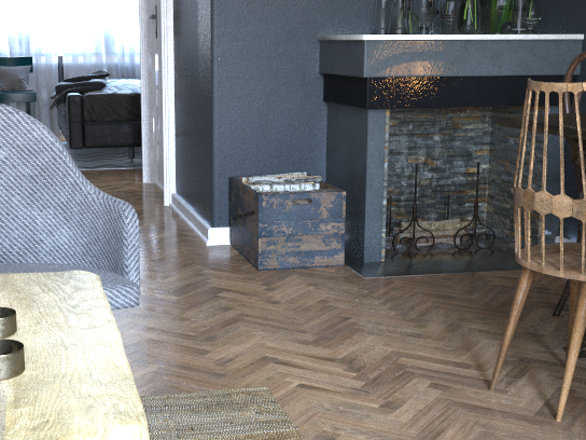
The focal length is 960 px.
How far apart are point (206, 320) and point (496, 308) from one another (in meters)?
1.05

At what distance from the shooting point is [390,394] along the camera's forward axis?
2635mm

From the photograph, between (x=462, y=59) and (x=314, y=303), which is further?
(x=462, y=59)

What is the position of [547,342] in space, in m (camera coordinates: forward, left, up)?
(3.12, -0.81, -0.39)

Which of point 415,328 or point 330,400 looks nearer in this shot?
point 330,400

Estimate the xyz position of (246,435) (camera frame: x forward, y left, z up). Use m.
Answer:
(2.33, 0.12, -0.53)

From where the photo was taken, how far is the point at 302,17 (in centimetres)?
448

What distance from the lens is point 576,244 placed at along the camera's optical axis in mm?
2806

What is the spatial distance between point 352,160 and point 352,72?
0.40m

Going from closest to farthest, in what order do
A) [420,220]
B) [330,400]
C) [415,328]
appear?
[330,400], [415,328], [420,220]

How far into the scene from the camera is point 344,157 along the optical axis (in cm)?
438

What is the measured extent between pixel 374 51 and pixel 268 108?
2.36ft

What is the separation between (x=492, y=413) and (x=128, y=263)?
1.03m

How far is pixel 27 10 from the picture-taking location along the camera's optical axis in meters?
9.45

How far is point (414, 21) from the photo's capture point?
14.8 feet

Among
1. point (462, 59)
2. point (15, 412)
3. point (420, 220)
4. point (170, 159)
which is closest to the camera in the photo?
point (15, 412)

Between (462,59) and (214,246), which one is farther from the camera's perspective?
(214,246)

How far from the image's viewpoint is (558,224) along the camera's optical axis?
4.42m

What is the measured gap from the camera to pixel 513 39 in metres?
4.12

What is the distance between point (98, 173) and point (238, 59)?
9.24 feet

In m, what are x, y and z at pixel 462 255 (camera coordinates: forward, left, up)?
(4.36, -0.76, -0.16)

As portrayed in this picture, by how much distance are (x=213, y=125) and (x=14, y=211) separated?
2.17 m

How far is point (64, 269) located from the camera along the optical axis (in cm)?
226
